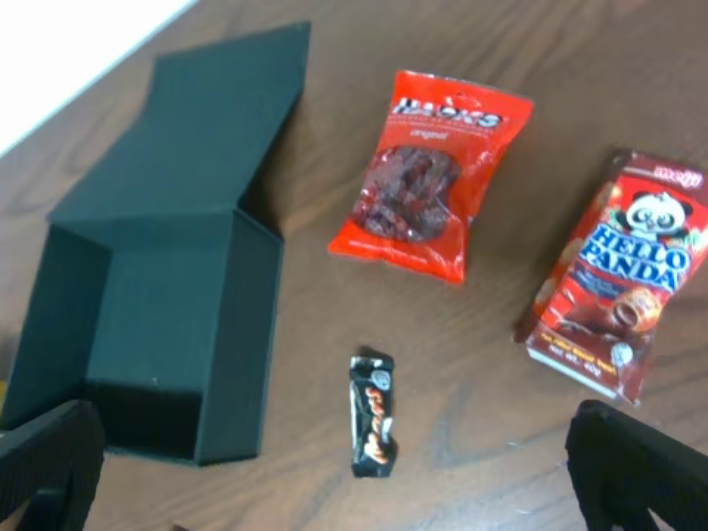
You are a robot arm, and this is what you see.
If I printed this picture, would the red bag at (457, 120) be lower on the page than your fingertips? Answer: No.
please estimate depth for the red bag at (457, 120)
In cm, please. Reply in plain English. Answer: Somewhere near 36.9 cm.
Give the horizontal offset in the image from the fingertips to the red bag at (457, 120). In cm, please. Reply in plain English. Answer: Maybe 9.4 cm to the right.
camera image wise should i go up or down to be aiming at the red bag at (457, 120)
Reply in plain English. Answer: Shift up, then it points at the red bag at (457, 120).
